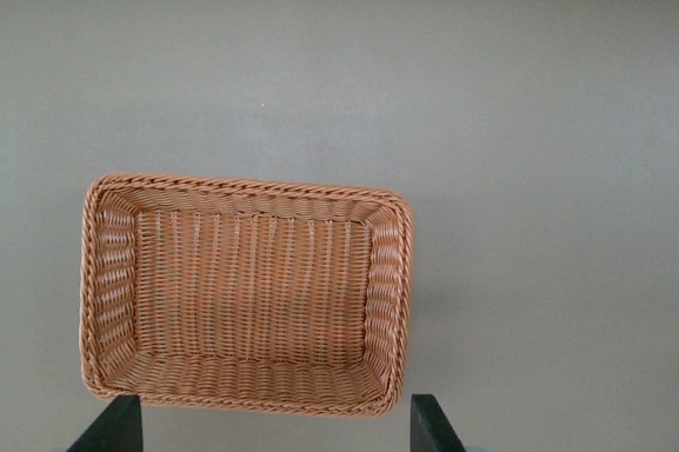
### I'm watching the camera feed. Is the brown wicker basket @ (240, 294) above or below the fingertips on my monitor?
above

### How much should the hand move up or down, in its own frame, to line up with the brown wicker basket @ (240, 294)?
4.4cm down

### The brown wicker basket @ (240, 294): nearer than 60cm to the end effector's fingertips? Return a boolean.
true

